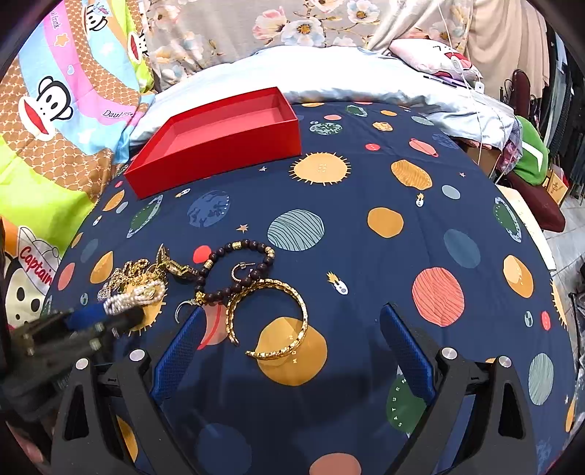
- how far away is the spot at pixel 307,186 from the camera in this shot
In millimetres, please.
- Approx. 230 mm.
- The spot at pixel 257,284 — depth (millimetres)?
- Approx. 164 mm.
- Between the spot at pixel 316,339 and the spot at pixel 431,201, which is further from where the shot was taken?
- The spot at pixel 431,201.
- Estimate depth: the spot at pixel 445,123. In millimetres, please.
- Approx. 403 mm.
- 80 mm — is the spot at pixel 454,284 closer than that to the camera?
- No.
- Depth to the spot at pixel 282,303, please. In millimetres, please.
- Approx. 156 mm.
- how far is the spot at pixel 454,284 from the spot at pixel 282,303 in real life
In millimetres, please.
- Approx. 135 mm.
